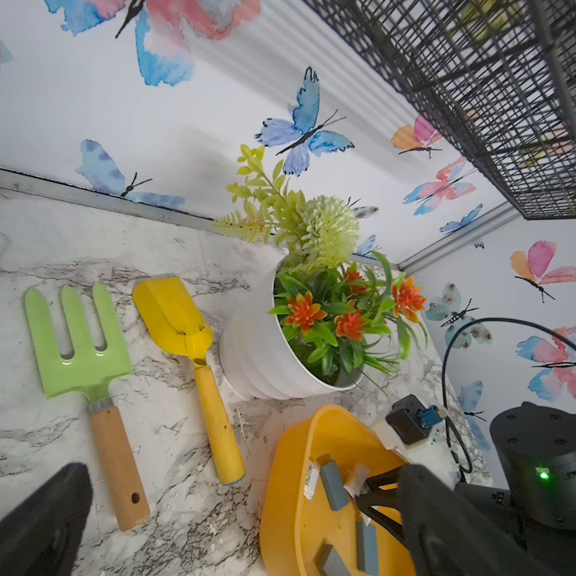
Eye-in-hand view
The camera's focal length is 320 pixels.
How far does the camera sit from the green fork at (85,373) in m? Answer in JSON.
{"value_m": 0.268}
If I wanted my jaws lined up with the green fork, how far would I slide sideways in m? Answer in JSON. Positive means right.
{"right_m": -0.130}
How much approach distance remains between the fingertips and the yellow shovel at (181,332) in m? Answer in JSON.
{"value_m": 0.200}
need to line the fingers up with the yellow shovel, which way, left or right? Answer in JSON.
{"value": "left"}
